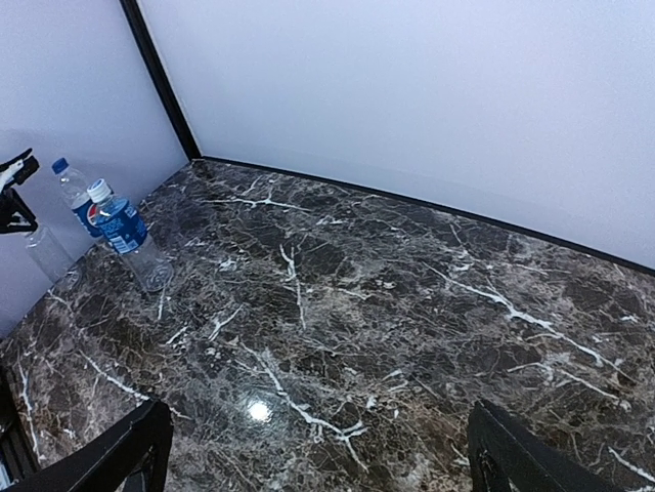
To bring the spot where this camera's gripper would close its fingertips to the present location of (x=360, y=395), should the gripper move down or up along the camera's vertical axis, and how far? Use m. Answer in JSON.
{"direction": "down", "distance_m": 0.113}

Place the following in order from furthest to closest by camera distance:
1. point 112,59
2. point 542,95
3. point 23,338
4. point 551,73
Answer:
point 112,59 > point 23,338 > point 542,95 > point 551,73

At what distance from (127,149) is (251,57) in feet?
1.36

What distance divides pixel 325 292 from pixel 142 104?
0.69 metres

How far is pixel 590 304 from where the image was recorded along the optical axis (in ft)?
1.18

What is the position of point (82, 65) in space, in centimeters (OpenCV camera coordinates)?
(-53.9, -41.5, 60.2)

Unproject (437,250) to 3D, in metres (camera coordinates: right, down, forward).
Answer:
(0.173, 0.005, 0.487)

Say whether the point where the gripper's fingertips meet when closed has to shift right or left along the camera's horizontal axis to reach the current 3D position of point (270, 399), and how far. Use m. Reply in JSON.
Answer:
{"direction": "left", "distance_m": 0.056}

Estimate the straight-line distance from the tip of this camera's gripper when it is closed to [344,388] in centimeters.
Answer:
30.3

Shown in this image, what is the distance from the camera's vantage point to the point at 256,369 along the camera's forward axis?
414 millimetres

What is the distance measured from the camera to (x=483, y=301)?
1.346ft

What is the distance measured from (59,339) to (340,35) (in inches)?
28.15

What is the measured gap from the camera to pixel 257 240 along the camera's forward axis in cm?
58.8

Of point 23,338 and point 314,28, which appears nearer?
point 314,28

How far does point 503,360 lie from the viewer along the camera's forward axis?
35.0cm

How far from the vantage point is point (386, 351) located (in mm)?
397

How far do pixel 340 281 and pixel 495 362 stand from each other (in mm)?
235

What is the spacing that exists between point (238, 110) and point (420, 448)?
0.70 metres

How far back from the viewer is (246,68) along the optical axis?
24.04 inches

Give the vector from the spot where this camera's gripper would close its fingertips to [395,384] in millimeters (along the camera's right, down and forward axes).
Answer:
(86, 102, 271)

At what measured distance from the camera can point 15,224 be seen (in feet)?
1.55

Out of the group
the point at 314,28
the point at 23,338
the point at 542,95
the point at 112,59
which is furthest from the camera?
the point at 112,59

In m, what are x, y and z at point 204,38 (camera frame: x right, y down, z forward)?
(-0.235, -0.429, 0.610)

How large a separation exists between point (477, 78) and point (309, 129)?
1.086 feet

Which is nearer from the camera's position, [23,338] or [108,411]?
[108,411]

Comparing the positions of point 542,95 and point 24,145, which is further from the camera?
point 24,145

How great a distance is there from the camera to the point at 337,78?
0.52m
